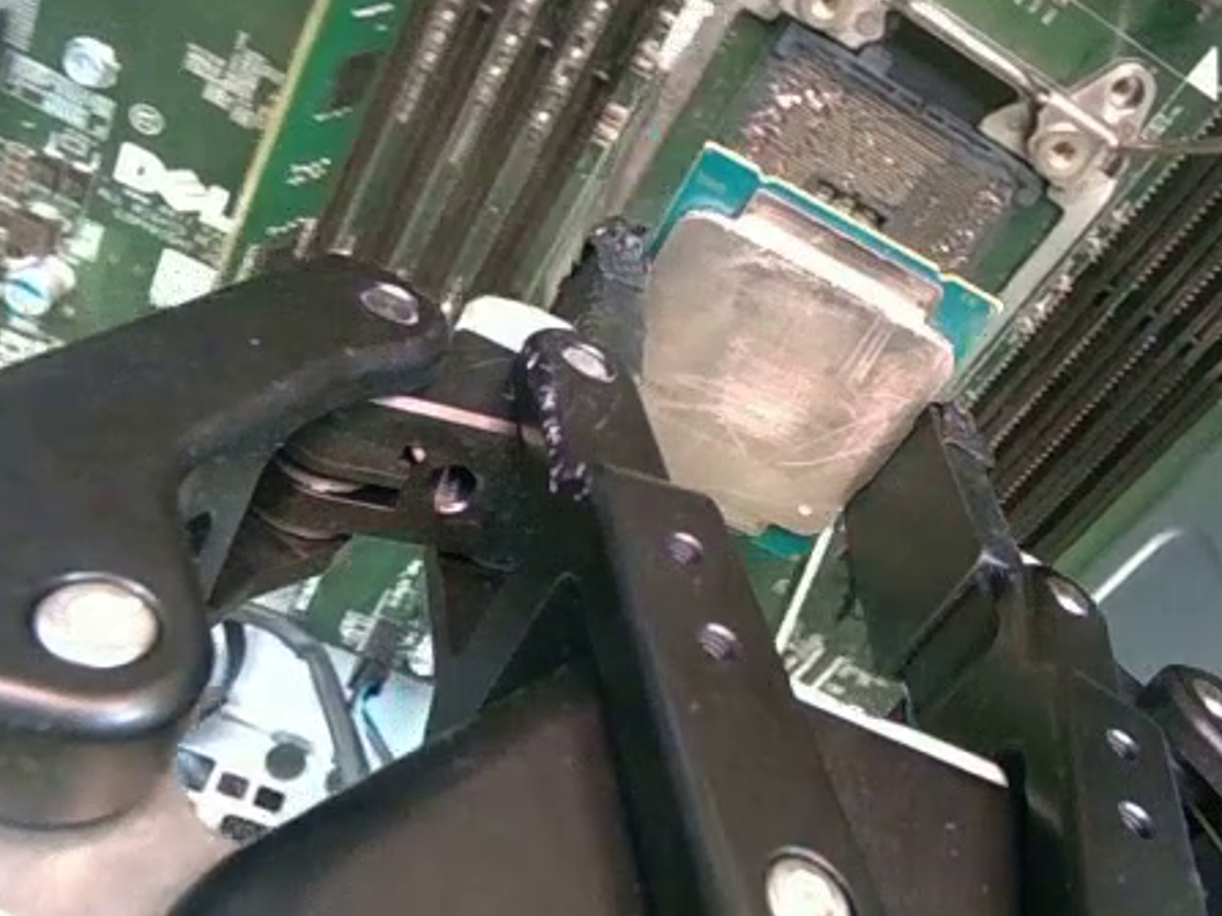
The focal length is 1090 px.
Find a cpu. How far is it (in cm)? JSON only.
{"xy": [791, 370], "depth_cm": 14.4}
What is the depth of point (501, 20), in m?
0.169
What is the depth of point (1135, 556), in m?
0.222
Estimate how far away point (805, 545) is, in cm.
16.2
